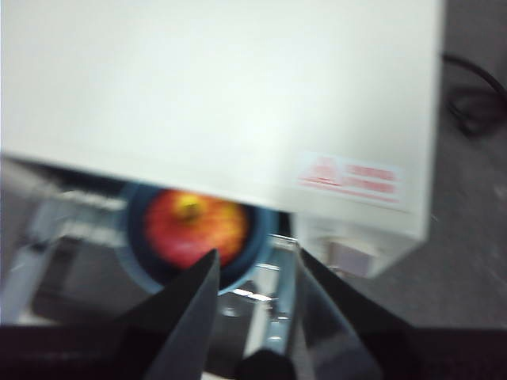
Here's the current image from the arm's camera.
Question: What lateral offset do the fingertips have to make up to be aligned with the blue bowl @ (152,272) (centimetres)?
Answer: 7.6 left

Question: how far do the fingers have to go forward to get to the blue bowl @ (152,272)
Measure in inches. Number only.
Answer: 4.0

